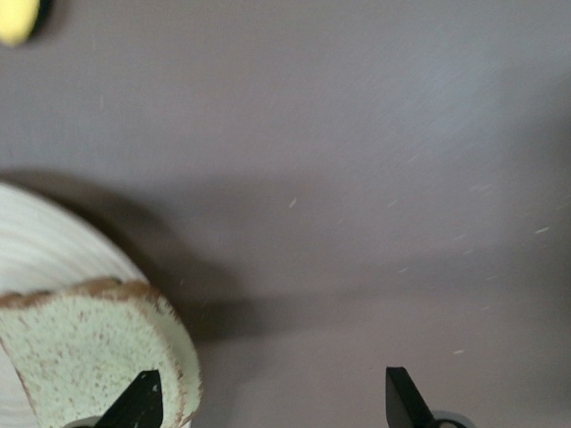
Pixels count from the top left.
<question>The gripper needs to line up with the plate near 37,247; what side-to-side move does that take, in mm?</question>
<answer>166 millimetres left.</answer>
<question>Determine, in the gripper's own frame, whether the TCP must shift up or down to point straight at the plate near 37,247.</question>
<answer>Up.</answer>
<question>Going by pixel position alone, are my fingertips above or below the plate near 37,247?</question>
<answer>Below.</answer>
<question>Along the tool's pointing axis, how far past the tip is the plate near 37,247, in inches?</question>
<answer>3.9 inches.</answer>
